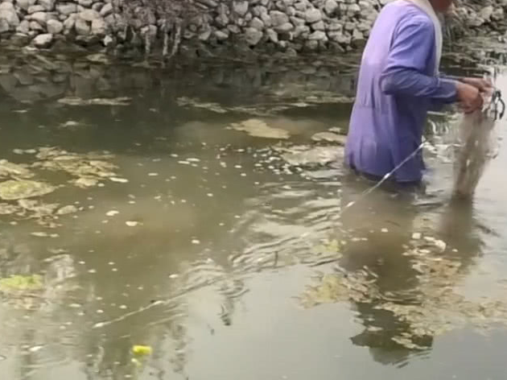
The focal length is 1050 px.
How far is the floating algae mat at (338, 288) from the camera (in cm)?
512.1
